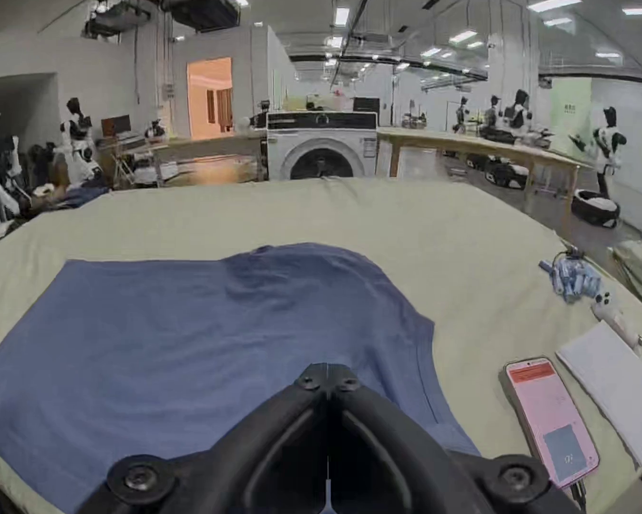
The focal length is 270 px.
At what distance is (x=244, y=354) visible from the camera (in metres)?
0.29

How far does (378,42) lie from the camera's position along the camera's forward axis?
245.49 inches

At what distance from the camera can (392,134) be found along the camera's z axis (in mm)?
1300

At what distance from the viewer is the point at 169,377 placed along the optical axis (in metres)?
0.25

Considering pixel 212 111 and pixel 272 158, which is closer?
pixel 272 158

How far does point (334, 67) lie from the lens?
6.56 metres

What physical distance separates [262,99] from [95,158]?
12.389 ft

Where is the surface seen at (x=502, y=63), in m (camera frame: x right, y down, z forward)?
(4.056, -4.320, 4.112)

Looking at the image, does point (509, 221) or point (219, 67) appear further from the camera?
point (219, 67)

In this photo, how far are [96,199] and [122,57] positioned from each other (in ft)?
19.41

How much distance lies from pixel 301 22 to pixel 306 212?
8344mm

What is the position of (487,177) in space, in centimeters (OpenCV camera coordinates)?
(262.9, -123.7, 362.7)

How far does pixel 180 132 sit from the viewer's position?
5515mm

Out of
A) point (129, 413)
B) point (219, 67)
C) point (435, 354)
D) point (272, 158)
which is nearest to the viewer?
point (129, 413)

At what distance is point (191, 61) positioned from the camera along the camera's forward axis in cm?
474.5

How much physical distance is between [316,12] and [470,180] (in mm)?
6566

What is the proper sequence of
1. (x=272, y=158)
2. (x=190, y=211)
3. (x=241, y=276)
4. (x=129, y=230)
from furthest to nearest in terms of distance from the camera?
(x=272, y=158) → (x=190, y=211) → (x=129, y=230) → (x=241, y=276)

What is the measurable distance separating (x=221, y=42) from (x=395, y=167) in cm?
600.3

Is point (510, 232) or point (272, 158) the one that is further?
point (272, 158)

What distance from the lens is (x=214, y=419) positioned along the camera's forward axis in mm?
216

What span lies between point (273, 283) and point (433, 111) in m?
8.16

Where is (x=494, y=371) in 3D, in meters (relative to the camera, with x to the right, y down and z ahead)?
(0.197, 0.134, 0.253)

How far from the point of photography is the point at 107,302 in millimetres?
348
